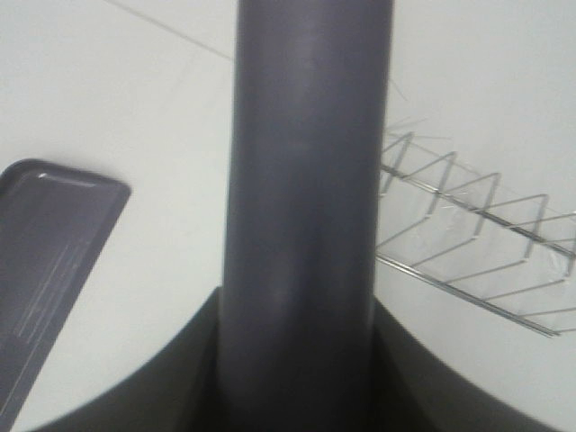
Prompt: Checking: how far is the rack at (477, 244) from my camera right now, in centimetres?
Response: 44 cm

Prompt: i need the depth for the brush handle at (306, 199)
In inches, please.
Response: 3 in

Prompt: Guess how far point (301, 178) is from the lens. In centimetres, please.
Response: 8 cm

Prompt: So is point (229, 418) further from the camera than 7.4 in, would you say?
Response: nope

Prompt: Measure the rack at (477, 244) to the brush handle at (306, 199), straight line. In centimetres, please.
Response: 40 cm

